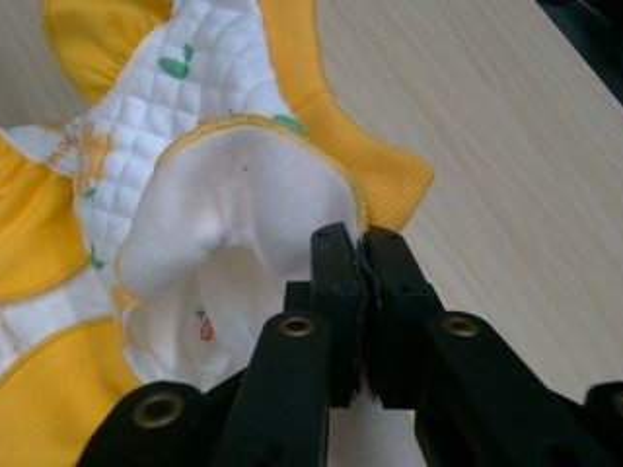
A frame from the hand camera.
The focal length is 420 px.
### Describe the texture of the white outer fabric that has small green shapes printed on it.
It has a quilted texture with small puffy squares.

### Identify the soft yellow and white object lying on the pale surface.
It is a small piece of clothing, likely for a baby.

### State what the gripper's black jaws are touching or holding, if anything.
The edge of the fabric.

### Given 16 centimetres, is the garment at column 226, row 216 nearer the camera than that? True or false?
True.

